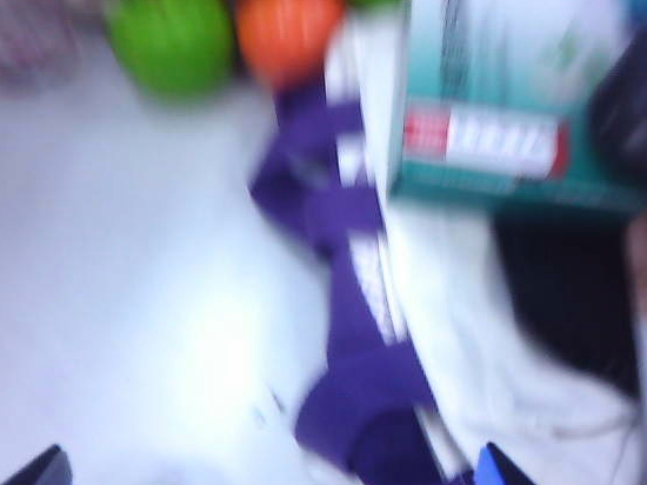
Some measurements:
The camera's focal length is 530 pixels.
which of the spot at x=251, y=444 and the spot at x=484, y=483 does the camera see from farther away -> the spot at x=251, y=444
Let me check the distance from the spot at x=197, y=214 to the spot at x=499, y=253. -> 6.8 in
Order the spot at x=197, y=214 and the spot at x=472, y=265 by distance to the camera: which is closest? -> the spot at x=472, y=265
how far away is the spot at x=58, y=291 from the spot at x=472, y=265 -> 8.5 in
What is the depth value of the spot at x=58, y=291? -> 11.4 in
